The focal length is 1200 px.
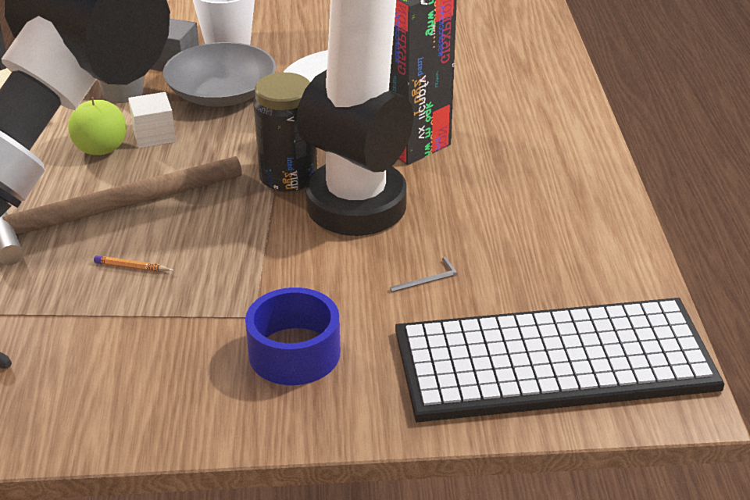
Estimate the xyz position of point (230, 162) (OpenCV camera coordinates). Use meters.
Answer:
(-0.174, -0.104, 1.435)

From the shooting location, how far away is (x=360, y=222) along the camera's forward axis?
4.417ft

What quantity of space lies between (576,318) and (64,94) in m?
0.57

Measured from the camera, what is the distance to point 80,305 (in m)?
1.27

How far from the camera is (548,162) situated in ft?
4.85

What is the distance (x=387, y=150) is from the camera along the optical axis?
1.32m

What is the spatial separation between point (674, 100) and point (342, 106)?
215.4 centimetres

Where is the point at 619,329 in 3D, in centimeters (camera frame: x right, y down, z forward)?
(24.7, 8.0, 120.9)

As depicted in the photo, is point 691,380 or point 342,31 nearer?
point 691,380

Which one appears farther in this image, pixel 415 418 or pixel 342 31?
pixel 342 31

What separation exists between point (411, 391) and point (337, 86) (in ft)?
1.14

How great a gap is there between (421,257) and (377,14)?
10.75 inches

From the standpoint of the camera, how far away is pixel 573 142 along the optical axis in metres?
1.51

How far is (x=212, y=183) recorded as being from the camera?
1437 mm

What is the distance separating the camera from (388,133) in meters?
1.31

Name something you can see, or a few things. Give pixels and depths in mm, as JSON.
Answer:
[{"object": "pencil", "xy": [130, 264], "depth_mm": 1310}]

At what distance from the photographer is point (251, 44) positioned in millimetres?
1723

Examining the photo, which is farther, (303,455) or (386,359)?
(386,359)
